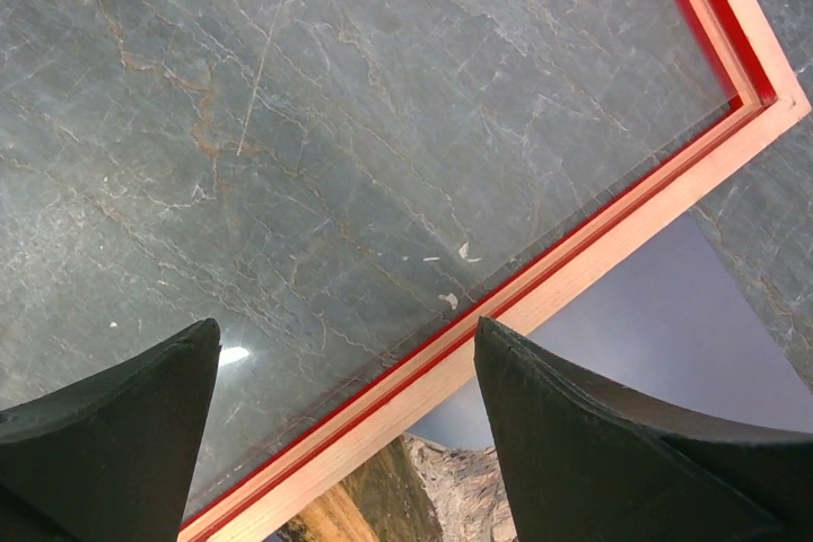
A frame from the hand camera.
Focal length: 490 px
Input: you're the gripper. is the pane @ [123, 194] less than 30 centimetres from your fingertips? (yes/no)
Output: yes
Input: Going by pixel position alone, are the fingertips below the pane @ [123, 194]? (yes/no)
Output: yes
